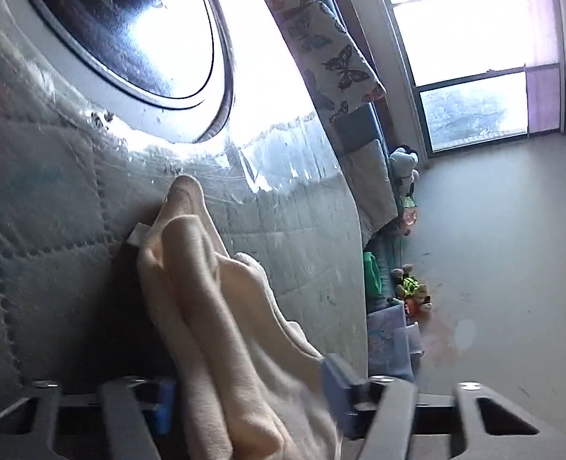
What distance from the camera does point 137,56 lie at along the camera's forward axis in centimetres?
22.0

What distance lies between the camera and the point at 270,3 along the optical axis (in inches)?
63.50

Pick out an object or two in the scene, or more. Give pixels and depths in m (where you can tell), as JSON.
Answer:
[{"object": "bright window", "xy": [473, 20]}, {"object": "cream cloth", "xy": [203, 291], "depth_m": 0.150}]

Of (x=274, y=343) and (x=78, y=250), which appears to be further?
(x=274, y=343)

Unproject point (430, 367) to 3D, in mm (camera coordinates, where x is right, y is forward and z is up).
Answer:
(884, 2168, -791)

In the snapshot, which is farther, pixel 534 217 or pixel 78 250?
pixel 534 217

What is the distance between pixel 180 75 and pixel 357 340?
46.1cm

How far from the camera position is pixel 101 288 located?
0.157 m

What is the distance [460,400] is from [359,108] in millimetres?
2260

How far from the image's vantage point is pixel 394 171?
8.309ft

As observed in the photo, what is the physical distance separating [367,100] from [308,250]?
5.968 ft

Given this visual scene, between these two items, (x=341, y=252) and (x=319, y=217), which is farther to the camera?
(x=341, y=252)

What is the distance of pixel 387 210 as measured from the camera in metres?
2.529

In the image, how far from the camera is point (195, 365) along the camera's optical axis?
0.141 meters

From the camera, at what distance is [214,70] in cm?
32.0

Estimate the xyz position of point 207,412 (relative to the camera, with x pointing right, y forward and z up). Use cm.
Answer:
(-2.6, 12.9, -6.4)

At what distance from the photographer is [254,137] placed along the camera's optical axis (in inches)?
14.44

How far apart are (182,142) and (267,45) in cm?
31.4
